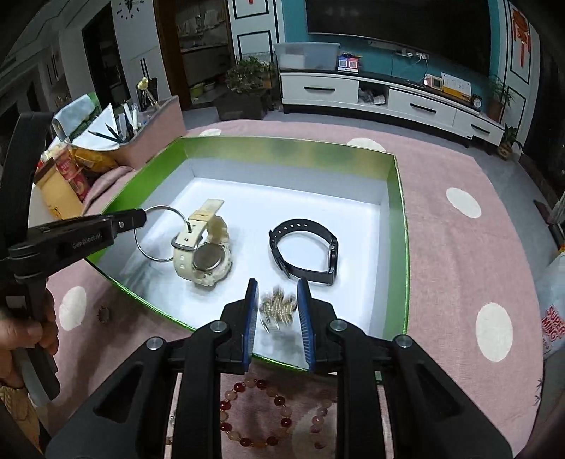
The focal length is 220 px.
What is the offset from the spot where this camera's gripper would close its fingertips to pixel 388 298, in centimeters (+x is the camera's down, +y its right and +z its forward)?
(1.0, 7.3, 0.1)

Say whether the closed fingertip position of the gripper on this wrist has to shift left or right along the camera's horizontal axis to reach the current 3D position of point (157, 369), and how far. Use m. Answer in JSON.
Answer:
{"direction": "left", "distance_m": 0.041}

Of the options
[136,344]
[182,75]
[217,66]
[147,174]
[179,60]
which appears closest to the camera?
[136,344]

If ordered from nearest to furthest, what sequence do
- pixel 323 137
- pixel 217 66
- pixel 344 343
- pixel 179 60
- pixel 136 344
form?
pixel 344 343, pixel 136 344, pixel 323 137, pixel 179 60, pixel 217 66

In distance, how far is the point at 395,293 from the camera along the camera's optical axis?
4.62 inches

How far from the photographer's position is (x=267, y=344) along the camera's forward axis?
15.5 centimetres

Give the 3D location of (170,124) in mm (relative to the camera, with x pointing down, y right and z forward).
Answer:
(-239, -247, 407)

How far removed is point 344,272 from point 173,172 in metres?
0.249

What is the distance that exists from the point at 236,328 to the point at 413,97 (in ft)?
5.971

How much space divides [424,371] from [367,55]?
6.750 ft

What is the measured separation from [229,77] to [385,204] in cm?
191.0

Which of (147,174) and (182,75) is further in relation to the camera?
(182,75)

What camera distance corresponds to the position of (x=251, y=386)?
13.1cm

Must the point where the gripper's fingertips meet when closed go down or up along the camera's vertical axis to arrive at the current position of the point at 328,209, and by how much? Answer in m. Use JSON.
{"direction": "up", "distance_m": 0.059}

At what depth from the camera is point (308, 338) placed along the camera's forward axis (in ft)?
0.248

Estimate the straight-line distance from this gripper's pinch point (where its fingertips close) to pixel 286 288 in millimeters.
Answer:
59

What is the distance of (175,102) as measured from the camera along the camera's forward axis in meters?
0.392

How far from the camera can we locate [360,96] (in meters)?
1.379

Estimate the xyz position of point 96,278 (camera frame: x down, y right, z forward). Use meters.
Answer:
(0.063, -0.238, 0.202)

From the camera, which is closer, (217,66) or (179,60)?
(179,60)

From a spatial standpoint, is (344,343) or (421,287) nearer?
(344,343)

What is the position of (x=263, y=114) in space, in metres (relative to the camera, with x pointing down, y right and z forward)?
(-0.931, -0.128, 1.578)

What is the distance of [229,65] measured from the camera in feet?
9.379

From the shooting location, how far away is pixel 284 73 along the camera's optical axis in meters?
1.345

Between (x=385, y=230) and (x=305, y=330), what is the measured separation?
0.143 meters

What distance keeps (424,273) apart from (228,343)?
0.198m

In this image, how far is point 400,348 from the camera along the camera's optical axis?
61 millimetres
